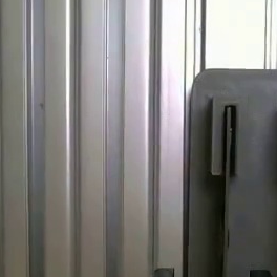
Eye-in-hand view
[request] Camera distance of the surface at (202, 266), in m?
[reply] 0.199 meters.
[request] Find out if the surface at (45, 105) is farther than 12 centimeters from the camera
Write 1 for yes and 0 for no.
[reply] 1
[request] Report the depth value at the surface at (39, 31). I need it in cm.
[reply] 21.8 centimeters.
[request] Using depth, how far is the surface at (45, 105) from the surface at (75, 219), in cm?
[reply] 6.0 centimeters.
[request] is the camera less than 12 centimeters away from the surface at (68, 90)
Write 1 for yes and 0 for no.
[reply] 0
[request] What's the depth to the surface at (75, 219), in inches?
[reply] 8.4 inches.
